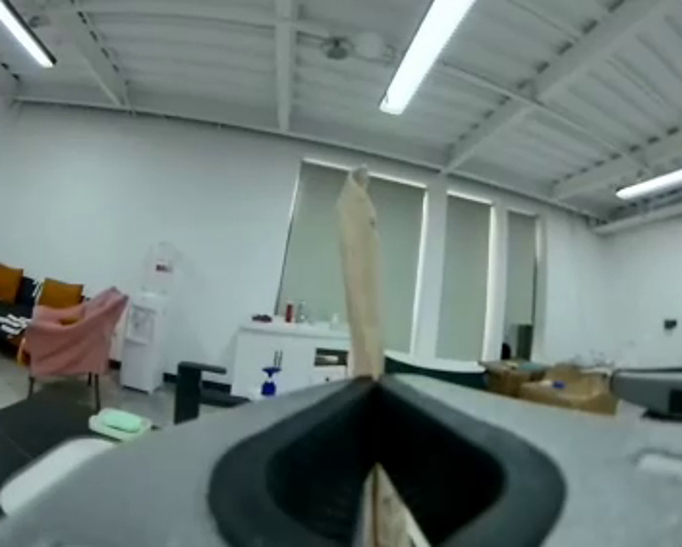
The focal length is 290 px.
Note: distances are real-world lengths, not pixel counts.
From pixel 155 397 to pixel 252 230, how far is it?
1709 millimetres

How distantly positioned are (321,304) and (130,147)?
103.48 inches

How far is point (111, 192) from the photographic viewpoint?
8.254 feet

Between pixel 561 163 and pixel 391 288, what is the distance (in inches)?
99.42

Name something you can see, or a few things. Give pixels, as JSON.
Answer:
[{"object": "packet", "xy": [362, 321]}]

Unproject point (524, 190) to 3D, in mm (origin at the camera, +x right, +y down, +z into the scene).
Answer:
(2358, -1029, 3229)

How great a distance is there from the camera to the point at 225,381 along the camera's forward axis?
2.614 m

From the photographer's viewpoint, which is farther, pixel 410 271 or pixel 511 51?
pixel 410 271

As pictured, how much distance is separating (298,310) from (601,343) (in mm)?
4506

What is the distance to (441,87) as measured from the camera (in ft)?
6.634

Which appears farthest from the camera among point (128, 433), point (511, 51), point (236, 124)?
point (236, 124)

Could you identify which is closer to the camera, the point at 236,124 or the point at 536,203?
the point at 236,124

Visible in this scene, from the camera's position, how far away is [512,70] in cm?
163.5

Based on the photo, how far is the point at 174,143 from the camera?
2683mm

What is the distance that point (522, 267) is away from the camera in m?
3.476

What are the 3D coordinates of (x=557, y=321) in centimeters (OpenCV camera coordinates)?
(290.9, 73.4, 338.8)

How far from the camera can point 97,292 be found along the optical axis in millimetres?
2440

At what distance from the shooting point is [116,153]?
2540mm
